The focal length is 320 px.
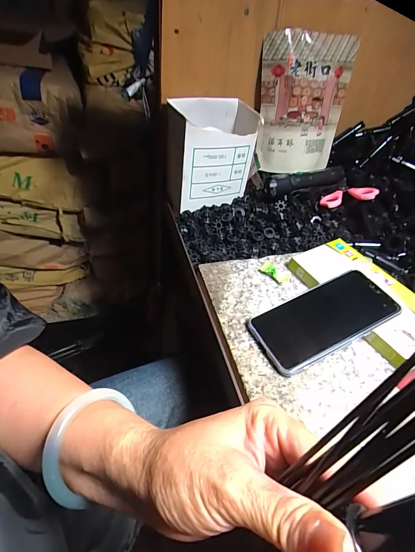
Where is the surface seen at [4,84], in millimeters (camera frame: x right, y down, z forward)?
(-475, -447, 741)

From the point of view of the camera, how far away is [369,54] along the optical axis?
1.710 feet

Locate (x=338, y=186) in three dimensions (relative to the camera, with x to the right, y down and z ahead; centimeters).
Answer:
(22.1, -15.1, 53.8)

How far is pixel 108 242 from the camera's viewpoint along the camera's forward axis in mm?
1078

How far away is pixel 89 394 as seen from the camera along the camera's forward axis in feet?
0.71

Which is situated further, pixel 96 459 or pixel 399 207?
pixel 399 207

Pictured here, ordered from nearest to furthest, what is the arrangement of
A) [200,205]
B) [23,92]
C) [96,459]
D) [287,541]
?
[287,541]
[96,459]
[200,205]
[23,92]

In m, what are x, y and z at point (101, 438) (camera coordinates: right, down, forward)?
(-0.061, 0.095, 0.185)

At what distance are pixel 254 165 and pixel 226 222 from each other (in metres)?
0.11

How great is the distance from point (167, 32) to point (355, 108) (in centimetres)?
35.8

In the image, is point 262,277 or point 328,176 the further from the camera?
point 328,176

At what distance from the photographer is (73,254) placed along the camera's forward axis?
3.903 feet

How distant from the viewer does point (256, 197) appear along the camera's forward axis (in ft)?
1.76

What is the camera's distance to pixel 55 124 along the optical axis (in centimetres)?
82.2

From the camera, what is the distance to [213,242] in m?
0.48

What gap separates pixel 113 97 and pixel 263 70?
1.766ft

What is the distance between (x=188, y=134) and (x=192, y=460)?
15.74 inches

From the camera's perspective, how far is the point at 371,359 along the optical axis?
1.107 ft

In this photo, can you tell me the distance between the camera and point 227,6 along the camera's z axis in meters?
0.42

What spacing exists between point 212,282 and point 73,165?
2.726 feet

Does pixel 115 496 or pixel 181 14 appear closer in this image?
pixel 115 496

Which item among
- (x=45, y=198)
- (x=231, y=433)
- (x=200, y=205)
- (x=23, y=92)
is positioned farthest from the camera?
(x=45, y=198)

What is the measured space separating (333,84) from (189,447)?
550 millimetres
